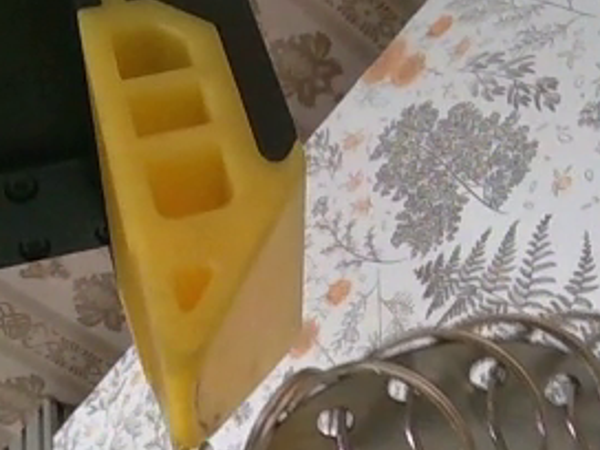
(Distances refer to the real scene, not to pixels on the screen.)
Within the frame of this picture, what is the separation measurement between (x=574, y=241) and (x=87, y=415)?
18.56 inches

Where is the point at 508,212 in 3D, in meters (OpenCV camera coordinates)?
(0.114, -0.007, 0.499)

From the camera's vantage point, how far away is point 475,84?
23.18 inches

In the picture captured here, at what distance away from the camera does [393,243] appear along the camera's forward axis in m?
0.561

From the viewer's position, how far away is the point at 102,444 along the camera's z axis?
2.310ft

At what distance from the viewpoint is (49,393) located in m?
0.839

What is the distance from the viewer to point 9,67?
14.8 centimetres

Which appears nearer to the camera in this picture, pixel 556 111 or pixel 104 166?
pixel 104 166

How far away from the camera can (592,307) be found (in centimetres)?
42.3

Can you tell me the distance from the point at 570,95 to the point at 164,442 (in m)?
0.365

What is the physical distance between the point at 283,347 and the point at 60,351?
0.744m

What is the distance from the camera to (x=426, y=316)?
0.502 m

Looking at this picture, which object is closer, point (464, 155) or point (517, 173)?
point (517, 173)

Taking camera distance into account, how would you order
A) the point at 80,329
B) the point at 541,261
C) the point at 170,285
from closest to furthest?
the point at 170,285 < the point at 541,261 < the point at 80,329

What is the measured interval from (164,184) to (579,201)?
384mm

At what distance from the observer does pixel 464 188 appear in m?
0.538

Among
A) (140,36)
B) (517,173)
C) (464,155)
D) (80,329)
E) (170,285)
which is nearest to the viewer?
(170,285)

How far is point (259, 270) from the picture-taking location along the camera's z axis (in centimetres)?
11.0

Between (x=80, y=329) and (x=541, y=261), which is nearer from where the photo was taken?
(x=541, y=261)

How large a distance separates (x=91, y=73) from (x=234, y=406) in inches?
1.99

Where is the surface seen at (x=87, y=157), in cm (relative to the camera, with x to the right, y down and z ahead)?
(-4.1, -1.3, 16.3)

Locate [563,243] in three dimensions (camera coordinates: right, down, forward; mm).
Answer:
(131, 9, 457)

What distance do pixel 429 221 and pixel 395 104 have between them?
13.4cm
